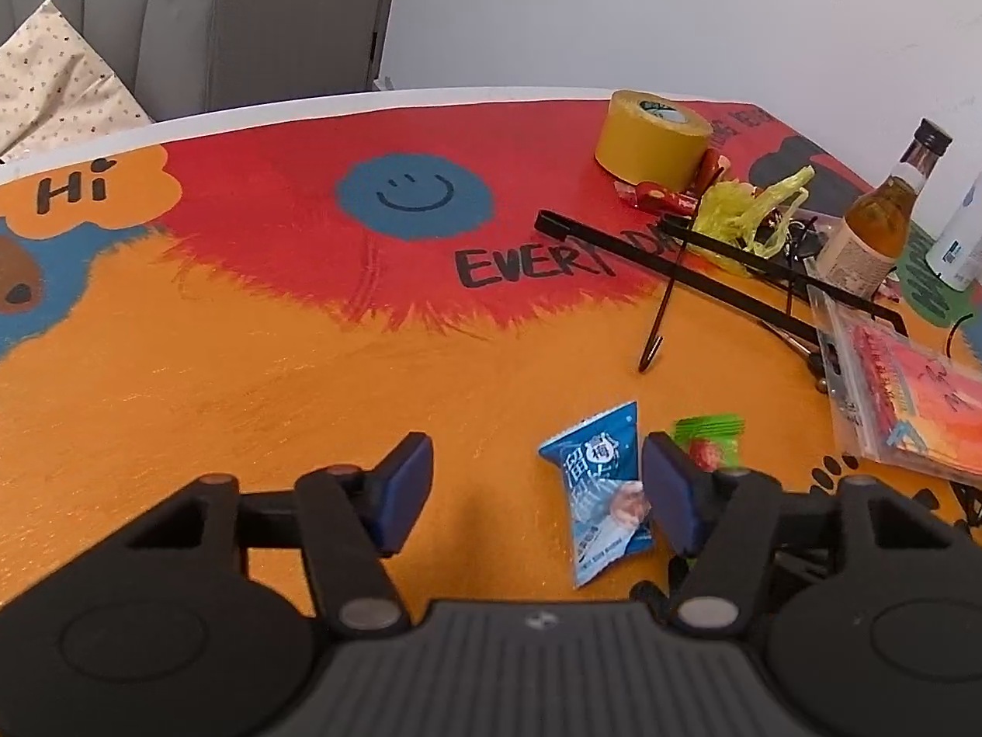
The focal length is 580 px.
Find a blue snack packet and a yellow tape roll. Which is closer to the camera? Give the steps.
Blue snack packet: at (595, 455), depth ≈ 20.0 cm
Yellow tape roll: at (655, 140), depth ≈ 39.2 cm
Depths: 20.0 < 39.2
Closer to the camera: blue snack packet
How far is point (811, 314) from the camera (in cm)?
35.4
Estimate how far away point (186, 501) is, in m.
0.082
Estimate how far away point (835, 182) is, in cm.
57.9
